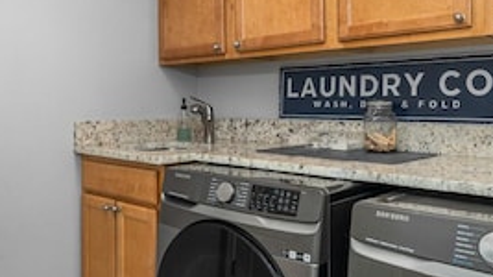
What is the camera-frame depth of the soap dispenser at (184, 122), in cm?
273.6
